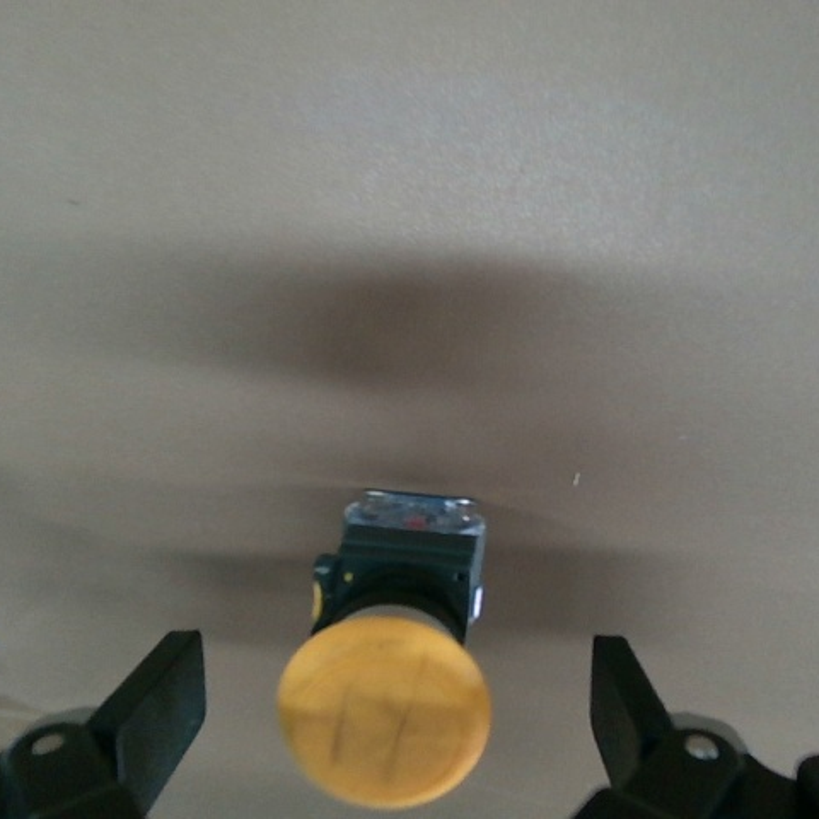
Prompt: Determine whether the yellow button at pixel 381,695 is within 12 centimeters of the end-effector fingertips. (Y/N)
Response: Y

